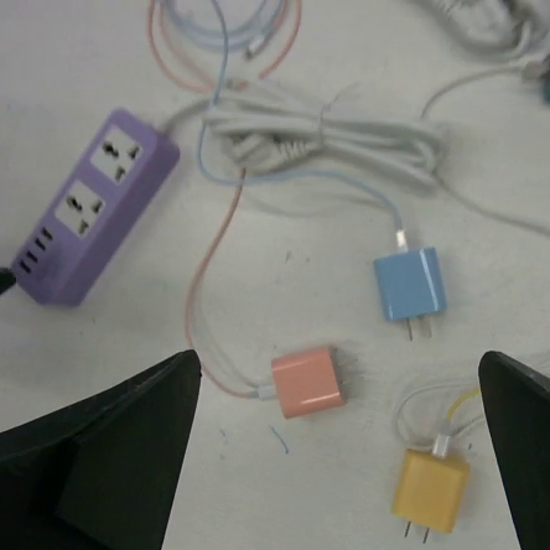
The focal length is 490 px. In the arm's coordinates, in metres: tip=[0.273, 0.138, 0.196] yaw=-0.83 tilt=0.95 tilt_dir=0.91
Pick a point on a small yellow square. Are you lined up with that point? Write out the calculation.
Small yellow square: at (427, 498)
Spot straight below the gripper: (403, 346)
Offset right in the image ≈ 0.018 m
Offset up in the image ≈ -0.095 m
Image right, in the arm's axes = (cos(yaw), sin(yaw)) = (cos(-0.83), sin(-0.83)) = (0.675, -0.738)
Image up, in the arm's axes = (-sin(yaw), cos(yaw)) = (0.738, 0.675)
Move = offset right × image right + offset up × image up = 0.018 × (0.675, -0.738) + (-0.095) × (0.738, 0.675) = (-0.058, -0.077) m
New position = tip + move = (0.273, 0.138) + (-0.058, -0.077) = (0.215, 0.061) m
Length of the move = √((-0.058)² + (-0.077)²) = 0.096 m
Lined up (within 0.02 m)? 0.096 ≥ 0.02, so no
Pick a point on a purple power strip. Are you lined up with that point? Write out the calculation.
Purple power strip: at (128, 161)
Spot straight below the gripper: (403, 346)
Offset right in the image ≈ -0.196 m
Offset up in the image ≈ 0.134 m
Image right, in the arm's axes = (cos(yaw), sin(yaw)) = (cos(-0.83), sin(-0.83)) = (0.675, -0.738)
Image up, in the arm's axes = (-sin(yaw), cos(yaw)) = (0.738, 0.675)
Move = offset right × image right + offset up × image up = -0.196 × (0.675, -0.738) + 0.134 × (0.738, 0.675) = (-0.033, 0.235) m
New position = tip + move = (0.273, 0.138) + (-0.033, 0.235) = (0.240, 0.373) m
Length of the move = √((-0.033)² + 0.235²) = 0.237 m
Lined up (within 0.02 m)? 0.237 ≥ 0.02, so no
